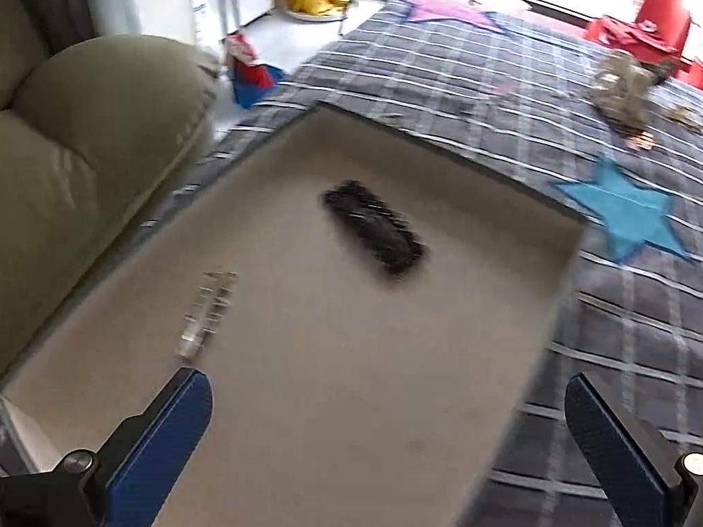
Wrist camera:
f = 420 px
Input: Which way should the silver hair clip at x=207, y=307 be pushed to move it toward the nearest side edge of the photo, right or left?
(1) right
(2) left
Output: (2)
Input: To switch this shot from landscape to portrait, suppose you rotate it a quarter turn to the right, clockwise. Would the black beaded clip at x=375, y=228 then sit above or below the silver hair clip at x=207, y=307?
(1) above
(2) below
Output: (2)
